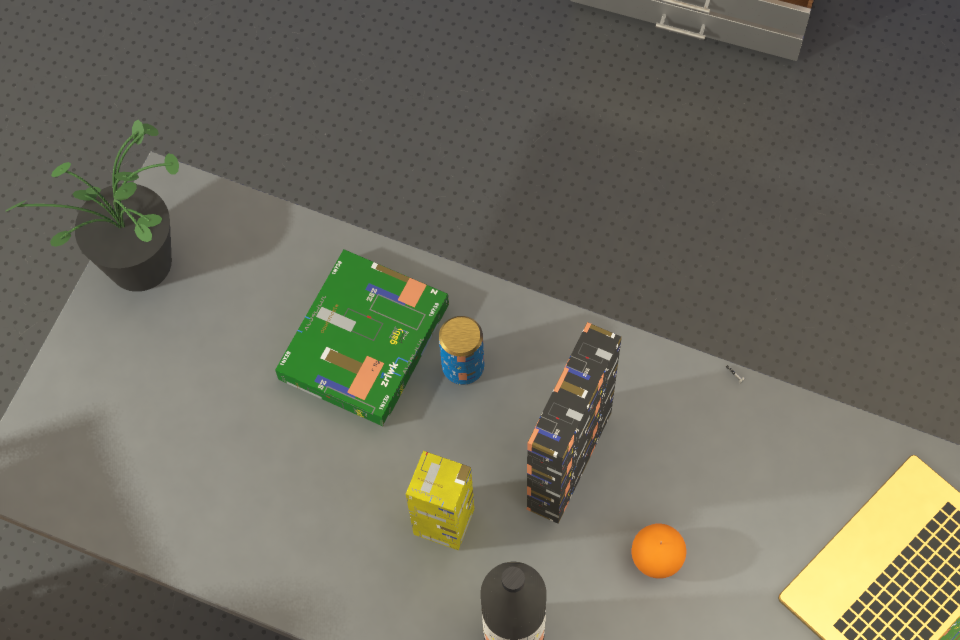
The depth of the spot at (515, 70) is 3.63 m.
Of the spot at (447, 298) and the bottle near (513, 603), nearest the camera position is the bottle near (513, 603).
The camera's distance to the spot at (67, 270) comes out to 3.46 m.
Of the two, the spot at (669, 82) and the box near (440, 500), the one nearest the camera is the box near (440, 500).
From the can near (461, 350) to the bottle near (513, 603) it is 0.45 m.
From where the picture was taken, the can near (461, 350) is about 2.52 m away.
